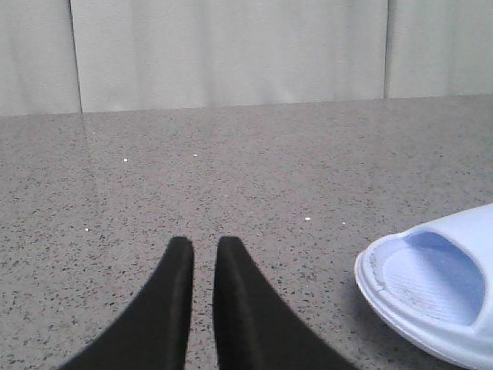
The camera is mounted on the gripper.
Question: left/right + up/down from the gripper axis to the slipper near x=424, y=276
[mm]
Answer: It's 120mm right and 81mm down in the gripper's frame.

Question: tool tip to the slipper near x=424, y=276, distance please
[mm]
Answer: 177mm from the fingertips.

